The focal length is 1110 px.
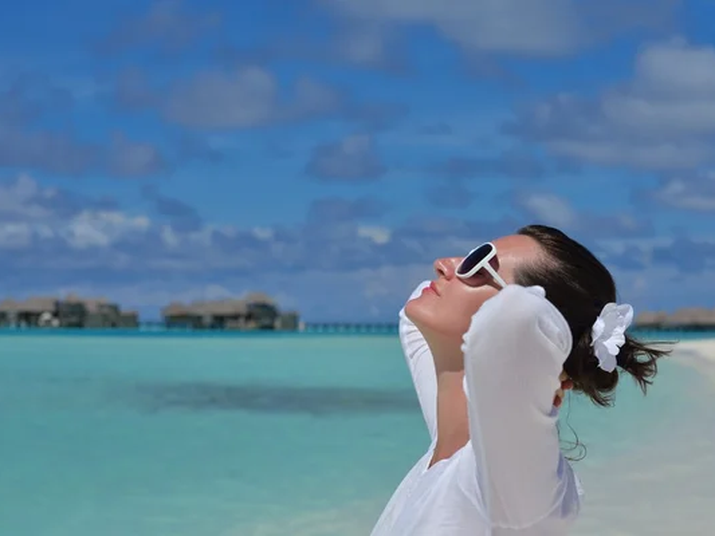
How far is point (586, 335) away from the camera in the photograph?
75.4 inches

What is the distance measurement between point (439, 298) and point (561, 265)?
232 millimetres

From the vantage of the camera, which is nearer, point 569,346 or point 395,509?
point 569,346

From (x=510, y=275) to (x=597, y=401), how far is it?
13.1 inches

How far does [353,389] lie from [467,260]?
2223 centimetres

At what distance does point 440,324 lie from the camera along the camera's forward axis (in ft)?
6.49

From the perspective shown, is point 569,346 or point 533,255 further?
point 533,255

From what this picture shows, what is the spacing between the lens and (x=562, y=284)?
192 centimetres

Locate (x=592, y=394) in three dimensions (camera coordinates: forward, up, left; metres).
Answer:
(2.05, -0.23, -0.43)

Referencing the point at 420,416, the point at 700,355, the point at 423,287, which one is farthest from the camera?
the point at 700,355

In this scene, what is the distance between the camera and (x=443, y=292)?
2009 mm

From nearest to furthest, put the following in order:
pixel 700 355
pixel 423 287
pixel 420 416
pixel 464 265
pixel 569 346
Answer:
1. pixel 569 346
2. pixel 464 265
3. pixel 423 287
4. pixel 420 416
5. pixel 700 355

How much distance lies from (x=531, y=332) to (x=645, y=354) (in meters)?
0.68

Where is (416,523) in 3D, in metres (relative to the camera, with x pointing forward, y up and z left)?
(1.84, -0.42, -0.10)

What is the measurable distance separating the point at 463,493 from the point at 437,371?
30 centimetres

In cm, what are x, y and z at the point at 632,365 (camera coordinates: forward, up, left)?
(203, -18, -51)

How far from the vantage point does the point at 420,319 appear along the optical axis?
6.57ft

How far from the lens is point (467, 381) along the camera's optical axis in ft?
5.21

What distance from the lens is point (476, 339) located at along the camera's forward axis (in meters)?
1.54

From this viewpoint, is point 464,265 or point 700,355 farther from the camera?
point 700,355

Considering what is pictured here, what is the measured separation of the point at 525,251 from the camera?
1.96 meters

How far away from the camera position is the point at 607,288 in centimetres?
194

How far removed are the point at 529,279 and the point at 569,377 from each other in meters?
0.20
